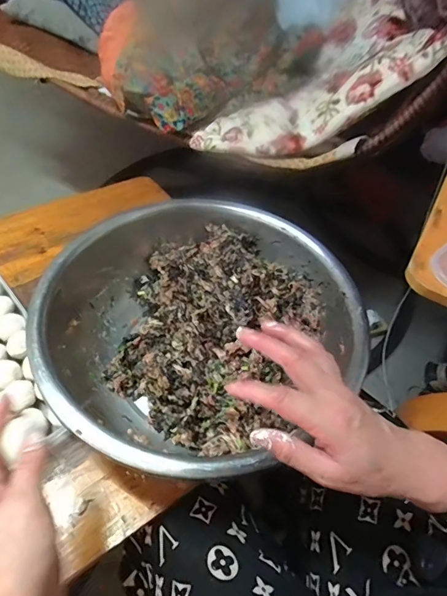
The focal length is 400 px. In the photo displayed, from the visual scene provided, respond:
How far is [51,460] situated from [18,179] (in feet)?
4.667

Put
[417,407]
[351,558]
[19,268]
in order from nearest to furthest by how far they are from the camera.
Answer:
[351,558] < [417,407] < [19,268]

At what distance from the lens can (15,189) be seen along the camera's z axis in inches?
60.36

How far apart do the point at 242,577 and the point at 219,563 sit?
27 mm

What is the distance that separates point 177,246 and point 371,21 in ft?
2.797

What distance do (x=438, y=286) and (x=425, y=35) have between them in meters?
0.510

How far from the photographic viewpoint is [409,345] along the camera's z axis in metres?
1.118

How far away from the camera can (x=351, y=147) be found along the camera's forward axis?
711mm

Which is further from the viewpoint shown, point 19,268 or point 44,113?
point 44,113

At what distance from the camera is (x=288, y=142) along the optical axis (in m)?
0.777

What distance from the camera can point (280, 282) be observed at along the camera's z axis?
584mm

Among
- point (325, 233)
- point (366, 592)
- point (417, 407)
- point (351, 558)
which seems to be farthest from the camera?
point (325, 233)

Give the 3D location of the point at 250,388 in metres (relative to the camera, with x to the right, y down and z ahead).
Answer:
(0.021, 0.071, 0.318)

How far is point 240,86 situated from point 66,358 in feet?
2.356

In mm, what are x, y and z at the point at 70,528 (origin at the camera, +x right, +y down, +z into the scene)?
(-166, 249, 439)

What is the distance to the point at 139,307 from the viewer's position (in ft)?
2.060

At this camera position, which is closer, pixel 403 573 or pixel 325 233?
pixel 403 573

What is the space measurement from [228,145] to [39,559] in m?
0.757

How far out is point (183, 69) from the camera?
2.679 feet

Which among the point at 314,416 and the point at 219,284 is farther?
the point at 219,284

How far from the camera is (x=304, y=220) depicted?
159.3cm

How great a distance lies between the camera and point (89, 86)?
3.265 ft

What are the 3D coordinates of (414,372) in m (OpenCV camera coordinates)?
(0.532, 0.208, 1.127)
